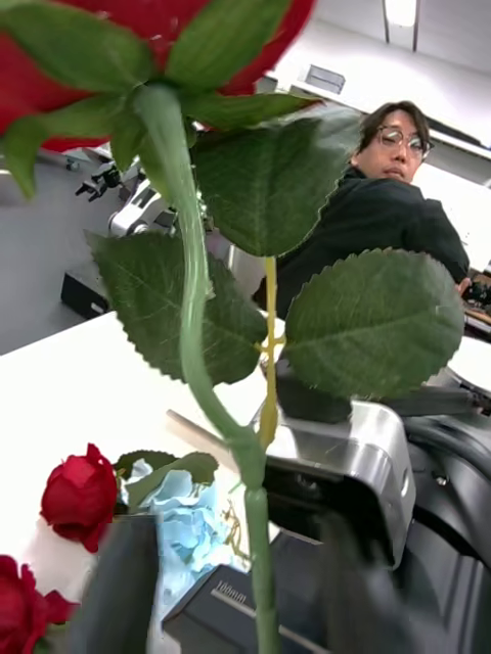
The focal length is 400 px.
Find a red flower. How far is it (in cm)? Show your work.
Position in the image: (77, 498)
Endpoints: (62, 536), (101, 455)
Apparent size = sqrt((101 - 62)**2 + (536 - 455)**2) = 90 px
Real size ~ 8.3 cm
Depth = focal length * real size / apparent size = 400 * 8.3 / 90 = 36.9 cm
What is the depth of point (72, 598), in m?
0.340
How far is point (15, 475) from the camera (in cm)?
41.8
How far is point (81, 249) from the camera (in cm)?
304.3
